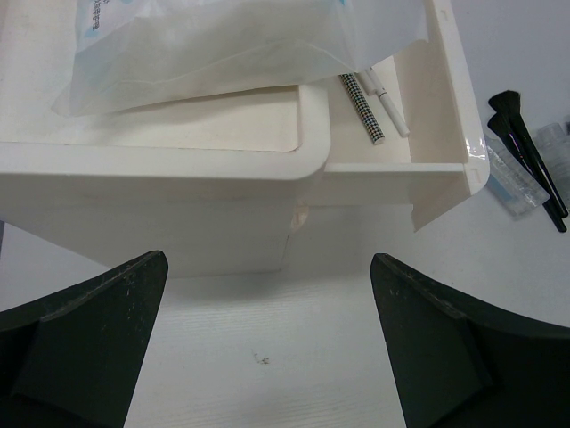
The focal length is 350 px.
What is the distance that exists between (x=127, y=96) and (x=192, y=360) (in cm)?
28.7

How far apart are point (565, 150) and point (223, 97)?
46.8cm

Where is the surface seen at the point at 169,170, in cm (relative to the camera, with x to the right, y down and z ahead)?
(-4.9, -2.1, 15.1)

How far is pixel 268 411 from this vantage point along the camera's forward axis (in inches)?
13.84

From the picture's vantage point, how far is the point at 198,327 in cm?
37.5

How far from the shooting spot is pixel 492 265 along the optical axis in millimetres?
412

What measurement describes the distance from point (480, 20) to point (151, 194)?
60.5cm

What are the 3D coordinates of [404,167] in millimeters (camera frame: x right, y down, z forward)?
(69, -30, 195)

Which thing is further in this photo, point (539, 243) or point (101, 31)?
point (539, 243)

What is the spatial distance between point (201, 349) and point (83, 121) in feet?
0.883

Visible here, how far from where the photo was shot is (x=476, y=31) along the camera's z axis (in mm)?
529

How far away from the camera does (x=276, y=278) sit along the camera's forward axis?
39.5 cm

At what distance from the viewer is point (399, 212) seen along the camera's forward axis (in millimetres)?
428

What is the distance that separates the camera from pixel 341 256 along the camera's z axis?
0.407 metres

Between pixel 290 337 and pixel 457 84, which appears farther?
pixel 290 337

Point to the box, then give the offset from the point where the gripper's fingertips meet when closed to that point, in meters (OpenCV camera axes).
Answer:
[214, 227], offset (-0.038, -0.012, 0.074)

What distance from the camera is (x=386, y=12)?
0.475 ft
